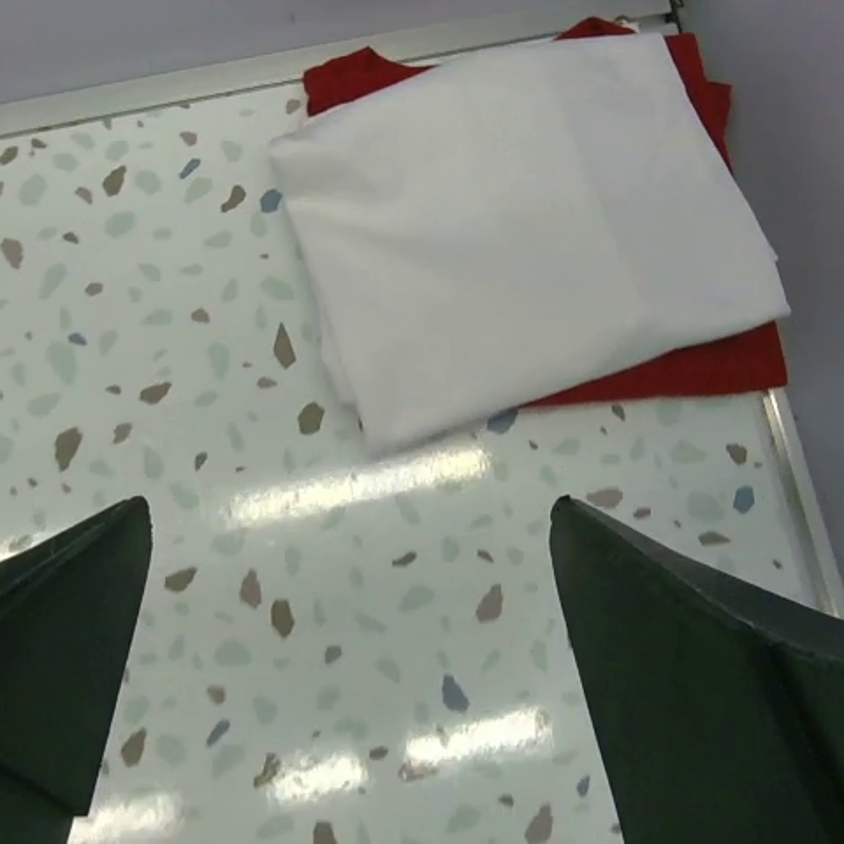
How wide is the white cloth, so I know how far to open the claw? Answer: About 0.238 metres, judging by the image.
what depth is the white cloth at Answer: It's roughly 0.357 metres from the lens.
